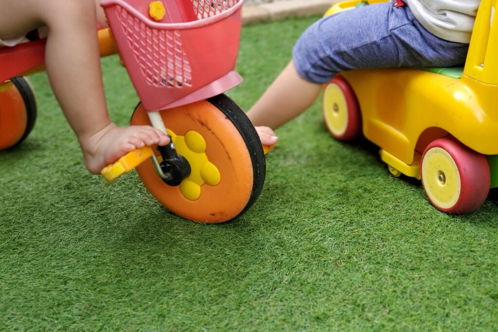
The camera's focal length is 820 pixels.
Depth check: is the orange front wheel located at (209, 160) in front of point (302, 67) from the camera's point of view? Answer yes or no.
yes
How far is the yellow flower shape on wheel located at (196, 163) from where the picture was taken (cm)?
Around 131.0 cm.
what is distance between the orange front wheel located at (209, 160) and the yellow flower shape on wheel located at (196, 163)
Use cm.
Roughly 2.5 cm.
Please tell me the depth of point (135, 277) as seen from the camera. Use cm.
The camera is 123.5 cm from point (135, 277).
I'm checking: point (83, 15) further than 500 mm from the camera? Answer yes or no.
yes
